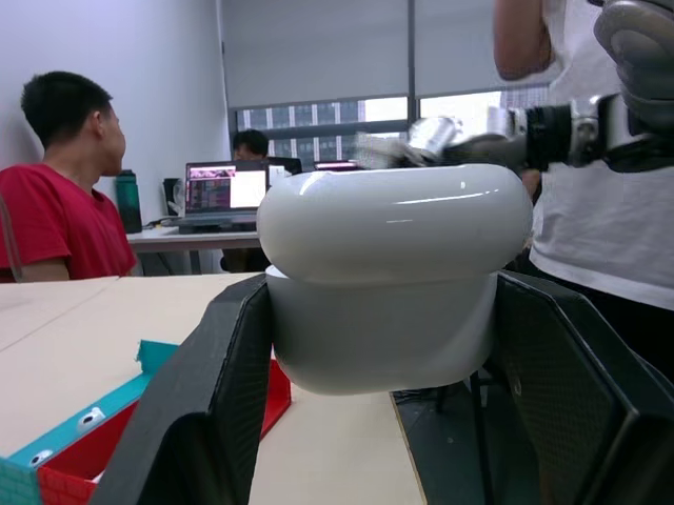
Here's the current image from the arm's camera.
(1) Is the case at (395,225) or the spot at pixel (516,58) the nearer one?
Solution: case at (395,225)
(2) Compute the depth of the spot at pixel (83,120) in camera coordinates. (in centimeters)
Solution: 102
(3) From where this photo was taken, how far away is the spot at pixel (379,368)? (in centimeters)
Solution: 9
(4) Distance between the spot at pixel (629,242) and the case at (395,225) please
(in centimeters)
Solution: 62
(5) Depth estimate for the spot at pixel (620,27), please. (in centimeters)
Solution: 25
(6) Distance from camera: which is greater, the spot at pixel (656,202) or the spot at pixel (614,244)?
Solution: spot at pixel (614,244)
